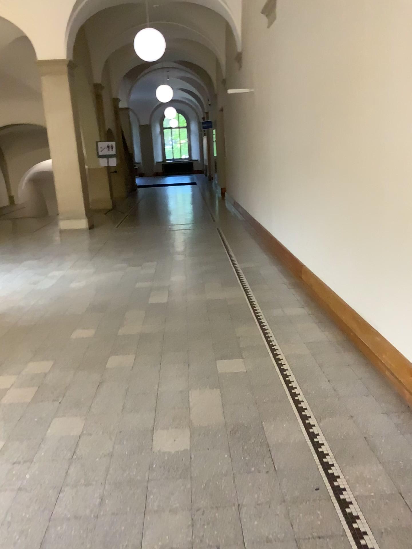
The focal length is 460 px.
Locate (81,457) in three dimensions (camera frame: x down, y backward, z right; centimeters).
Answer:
(95, -232, -62)

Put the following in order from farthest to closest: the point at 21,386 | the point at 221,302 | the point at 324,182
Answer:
the point at 221,302, the point at 324,182, the point at 21,386

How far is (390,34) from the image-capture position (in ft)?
8.85

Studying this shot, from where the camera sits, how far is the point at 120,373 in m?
3.19

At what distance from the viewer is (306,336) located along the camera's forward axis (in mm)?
3650

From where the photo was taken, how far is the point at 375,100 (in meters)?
2.98

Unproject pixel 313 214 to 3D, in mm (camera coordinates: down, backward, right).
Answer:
(-536, -4555, 1074)

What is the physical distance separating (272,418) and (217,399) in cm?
38

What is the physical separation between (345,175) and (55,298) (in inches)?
124

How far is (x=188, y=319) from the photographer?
4.16 m

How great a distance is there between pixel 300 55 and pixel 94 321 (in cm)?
340

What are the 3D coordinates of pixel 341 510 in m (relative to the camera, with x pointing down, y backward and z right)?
(1.00, -1.90, 0.56)

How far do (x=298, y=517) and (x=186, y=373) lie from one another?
140 centimetres

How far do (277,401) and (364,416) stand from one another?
499mm

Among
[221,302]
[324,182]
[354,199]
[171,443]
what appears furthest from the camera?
[221,302]

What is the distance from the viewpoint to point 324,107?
13.3ft

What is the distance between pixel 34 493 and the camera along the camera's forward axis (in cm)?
208

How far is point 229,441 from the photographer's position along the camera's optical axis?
238cm

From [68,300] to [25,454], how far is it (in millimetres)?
2560

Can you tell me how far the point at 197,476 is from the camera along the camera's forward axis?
2143mm

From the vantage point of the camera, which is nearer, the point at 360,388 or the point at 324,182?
the point at 360,388

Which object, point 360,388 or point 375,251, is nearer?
point 360,388
